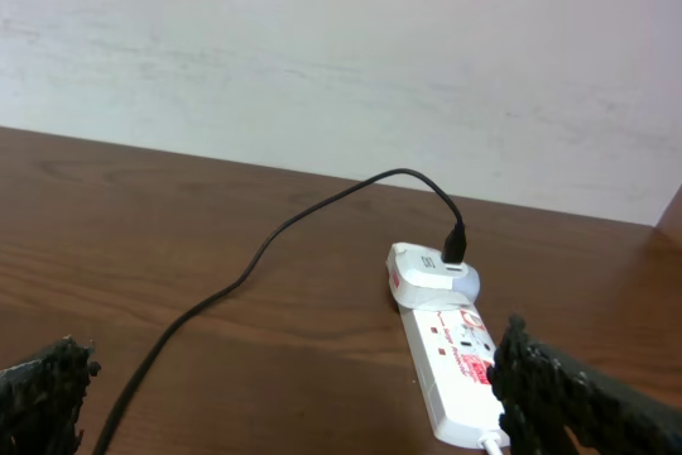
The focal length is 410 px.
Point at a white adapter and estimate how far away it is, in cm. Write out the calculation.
Location: (433, 286)
Edge pixels: (412, 357), (491, 337)
Span in pixels = sqrt((491 - 412)**2 + (357 - 337)**2) = 81 px
True span ~ 6.3 cm
Depth = focal length * true span / span in pixels = 410 * 6.3 / 81 = 31.9 cm
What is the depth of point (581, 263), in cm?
47.7
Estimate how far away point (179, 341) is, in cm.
31.1
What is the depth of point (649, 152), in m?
0.57
